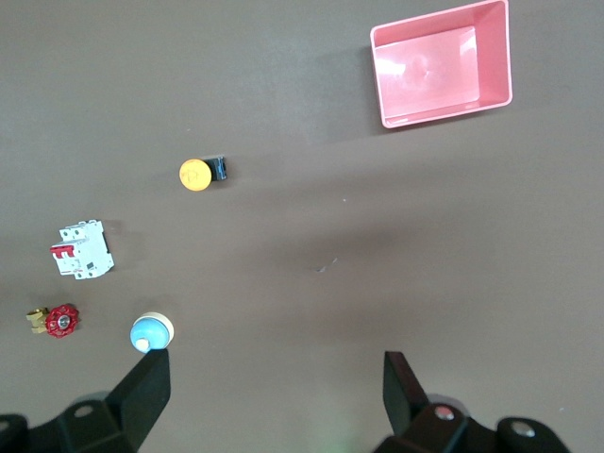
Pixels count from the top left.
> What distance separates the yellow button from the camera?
0.45 m.
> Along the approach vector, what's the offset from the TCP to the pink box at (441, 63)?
0.33 m.
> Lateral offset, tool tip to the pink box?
Right 0.19 m.
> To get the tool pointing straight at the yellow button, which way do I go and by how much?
Left 0.12 m; up 0.09 m.
